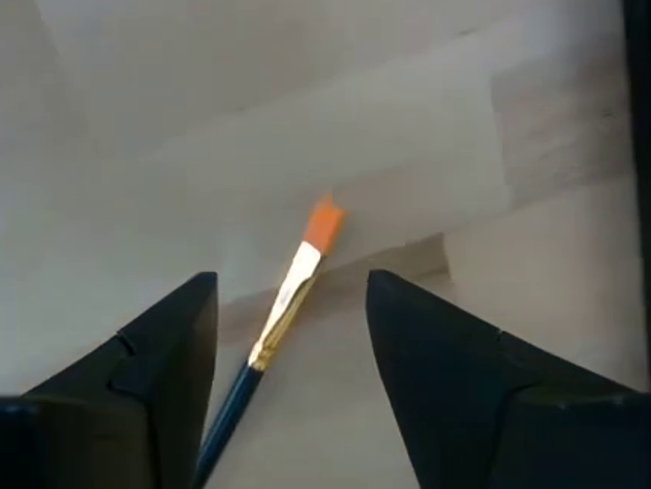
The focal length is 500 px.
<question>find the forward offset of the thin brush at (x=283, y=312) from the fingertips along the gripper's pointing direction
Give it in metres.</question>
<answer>0.014m</answer>
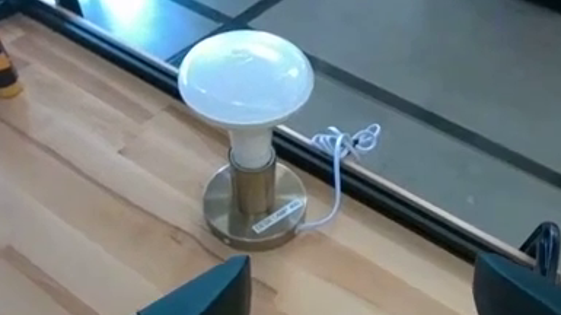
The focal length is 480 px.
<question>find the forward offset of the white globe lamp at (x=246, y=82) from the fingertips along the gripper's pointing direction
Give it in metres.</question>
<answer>0.232m</answer>
